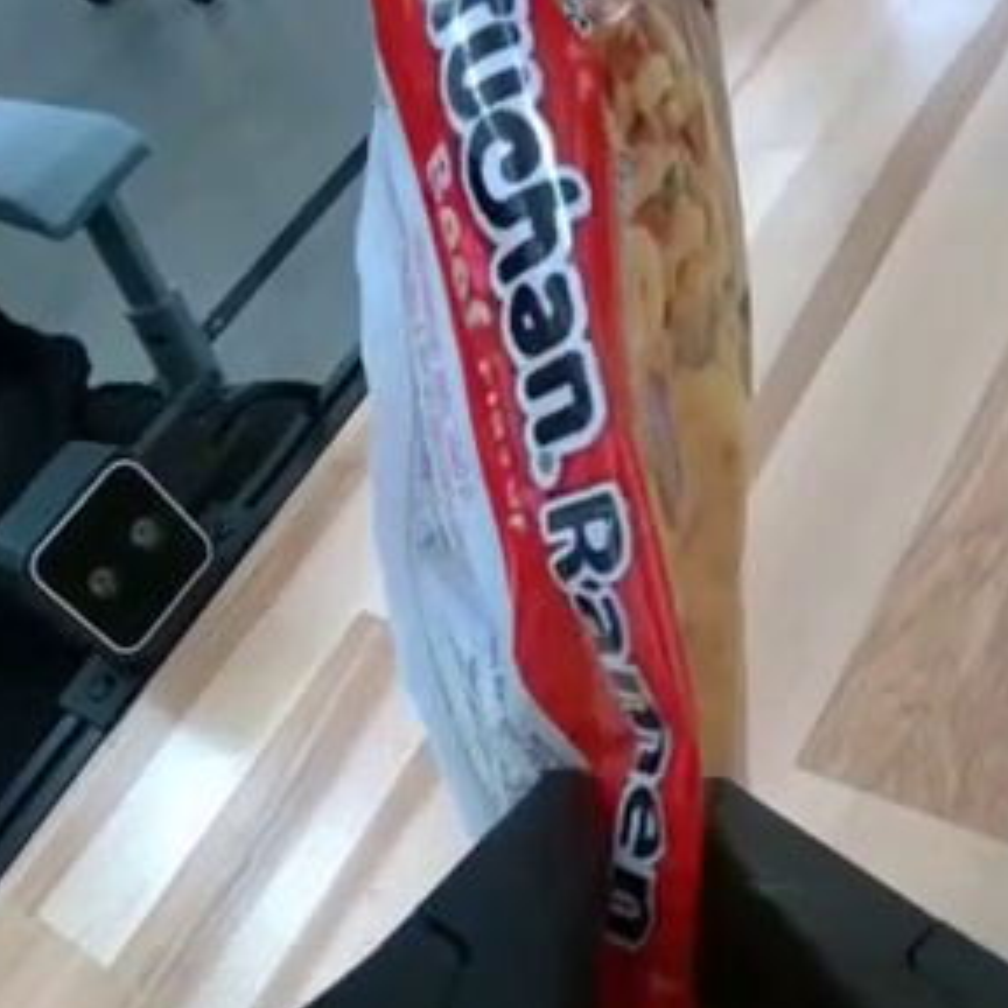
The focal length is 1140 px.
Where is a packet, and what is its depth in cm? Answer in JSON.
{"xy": [547, 225], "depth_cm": 9.6}
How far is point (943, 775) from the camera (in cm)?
22.7
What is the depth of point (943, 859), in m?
0.22
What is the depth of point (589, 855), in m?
0.09
